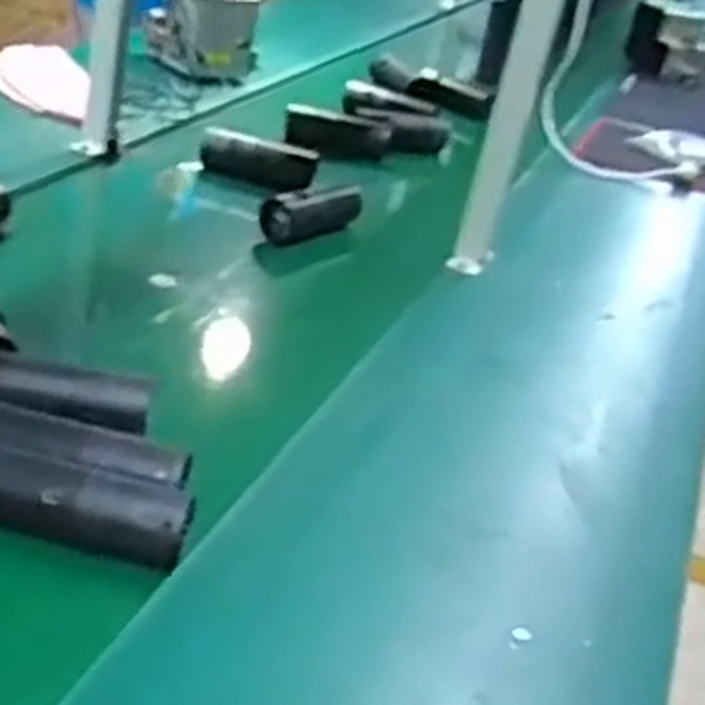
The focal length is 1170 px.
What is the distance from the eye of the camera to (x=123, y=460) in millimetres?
867

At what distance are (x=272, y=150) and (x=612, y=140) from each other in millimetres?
1083

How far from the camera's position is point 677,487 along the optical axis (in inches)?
48.44

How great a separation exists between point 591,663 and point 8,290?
1.089m

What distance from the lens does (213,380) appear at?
2682 mm

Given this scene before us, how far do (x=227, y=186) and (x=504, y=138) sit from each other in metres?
0.449

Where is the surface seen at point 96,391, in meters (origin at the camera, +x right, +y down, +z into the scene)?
(-0.214, 0.033, 0.959)

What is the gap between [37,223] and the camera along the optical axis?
163.1 centimetres

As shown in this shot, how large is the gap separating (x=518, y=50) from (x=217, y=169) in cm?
50.1

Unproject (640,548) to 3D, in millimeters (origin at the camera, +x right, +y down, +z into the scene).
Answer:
(256, 176, 1055)

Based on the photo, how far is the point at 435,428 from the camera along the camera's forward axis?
1104 millimetres

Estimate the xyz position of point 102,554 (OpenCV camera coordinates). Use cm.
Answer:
(-18.1, 14.6, 82.2)

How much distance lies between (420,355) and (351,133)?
77.3 cm

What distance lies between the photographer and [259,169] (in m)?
1.732

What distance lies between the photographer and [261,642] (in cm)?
76.9

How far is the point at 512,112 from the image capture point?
151.4cm

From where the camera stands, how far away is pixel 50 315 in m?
1.673

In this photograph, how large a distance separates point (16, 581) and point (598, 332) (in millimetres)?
978
